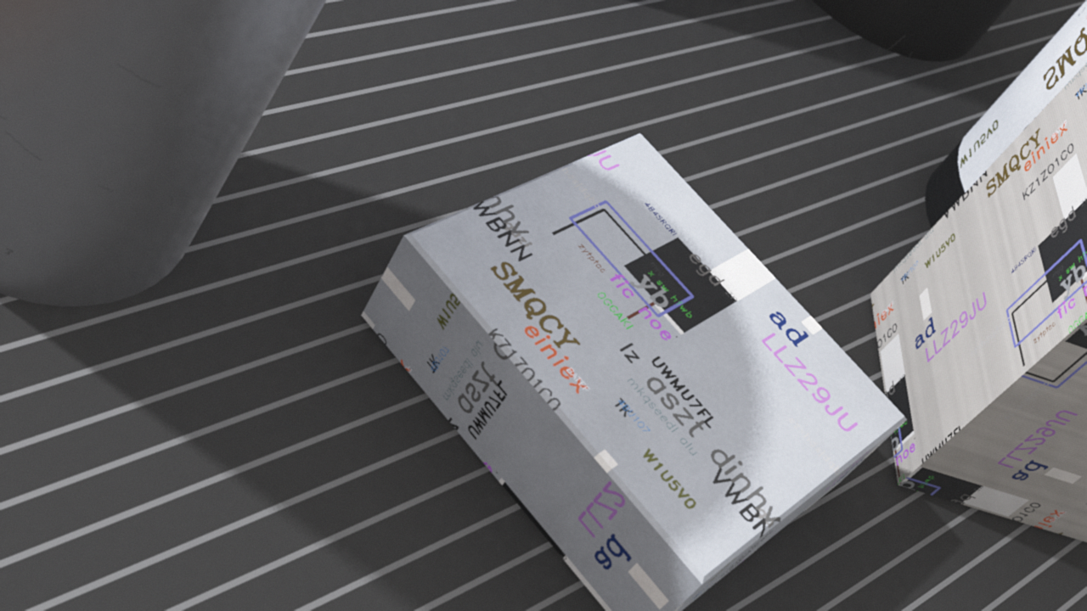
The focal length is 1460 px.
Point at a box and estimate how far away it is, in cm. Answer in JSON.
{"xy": [627, 372], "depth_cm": 27.0}
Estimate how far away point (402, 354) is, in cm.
28.2
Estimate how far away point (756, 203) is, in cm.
36.1
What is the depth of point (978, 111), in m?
0.431
